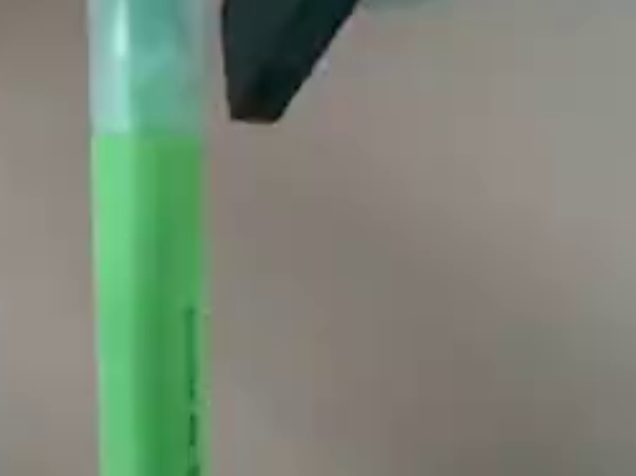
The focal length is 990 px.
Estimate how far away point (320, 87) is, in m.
0.509
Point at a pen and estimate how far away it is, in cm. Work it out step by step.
Pixel: (153, 348)
Edges: (93, 311), (200, 311)
Size in the image = 200 - 93 = 107 px
Physical size: about 1.4 cm
Depth = focal length * physical size / size in the image = 990 * 1.4 / 107 = 13.0 cm
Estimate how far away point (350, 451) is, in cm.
49.9
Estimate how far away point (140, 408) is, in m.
0.132
